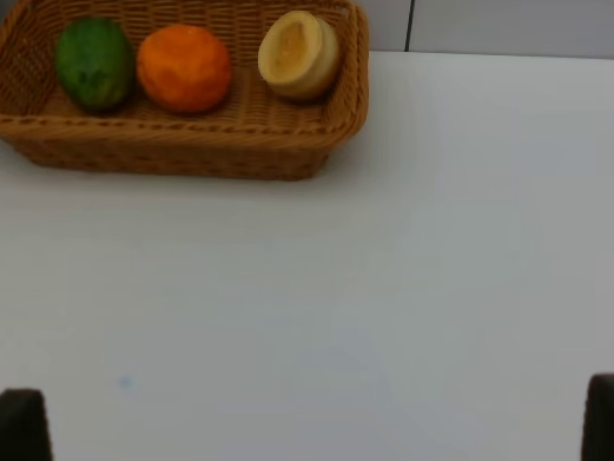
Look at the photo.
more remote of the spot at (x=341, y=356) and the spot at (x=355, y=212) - The spot at (x=355, y=212)
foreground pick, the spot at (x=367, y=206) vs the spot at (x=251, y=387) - The spot at (x=251, y=387)
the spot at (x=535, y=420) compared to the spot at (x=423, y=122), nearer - The spot at (x=535, y=420)
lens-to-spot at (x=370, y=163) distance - 57.7 cm
